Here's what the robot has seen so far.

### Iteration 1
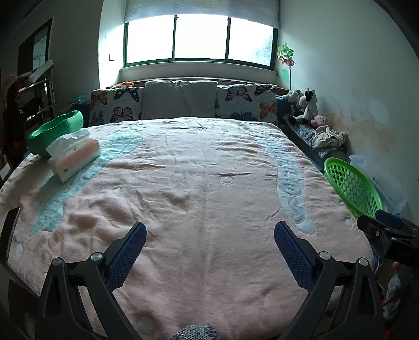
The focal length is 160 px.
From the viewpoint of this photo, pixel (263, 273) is 17.7 cm away.
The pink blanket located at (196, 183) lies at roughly 31.3 cm from the camera.

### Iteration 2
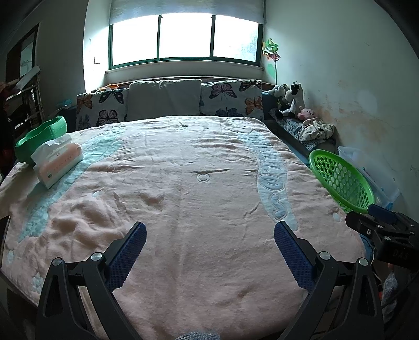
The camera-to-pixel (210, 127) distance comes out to 53.6 cm.
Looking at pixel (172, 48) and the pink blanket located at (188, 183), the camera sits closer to the pink blanket located at (188, 183).
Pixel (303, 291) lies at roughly 14.4 cm from the camera.
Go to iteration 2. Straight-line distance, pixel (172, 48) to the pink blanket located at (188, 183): 210.5 cm.
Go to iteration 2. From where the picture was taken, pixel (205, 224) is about 23.3 cm away.
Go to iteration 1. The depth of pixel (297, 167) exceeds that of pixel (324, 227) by 15.4 cm.
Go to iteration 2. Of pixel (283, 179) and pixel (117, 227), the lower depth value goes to pixel (117, 227).
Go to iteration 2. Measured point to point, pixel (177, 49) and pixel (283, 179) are 212.0 cm apart.
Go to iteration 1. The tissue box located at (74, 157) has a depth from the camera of 30.6 cm.
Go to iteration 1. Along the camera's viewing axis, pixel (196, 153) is 40.4 cm out.
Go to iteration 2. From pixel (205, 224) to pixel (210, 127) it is 38.9 cm.
